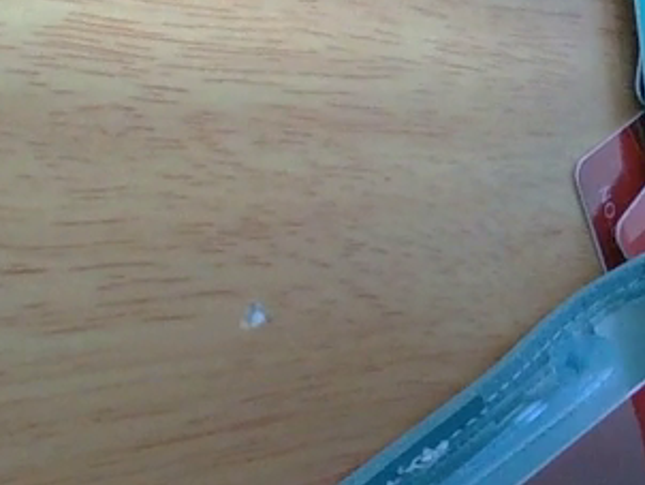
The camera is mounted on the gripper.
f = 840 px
Check the photo: how much farther is pixel (596, 206) than pixel (246, 86), in cm? Return JSON.
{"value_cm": 3.9}

Check the photo: how much farther is pixel (402, 334) than pixel (28, 464), in cm? Return JSON.
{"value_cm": 3.2}

Q: distance between pixel (408, 321) and pixel (402, 334), in cm? Return JSON.
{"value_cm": 0.2}

Tell me how far into the scene pixel (408, 321) sits, measured from the camera. [cm] Return JSON.
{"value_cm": 11.5}

How far is pixel (86, 377) from me, looking through this camera, in cm? Return JSON.
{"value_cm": 8.7}

Check: pixel (304, 419) nearer than 5 centimeters to camera? Return JSON.
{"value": false}

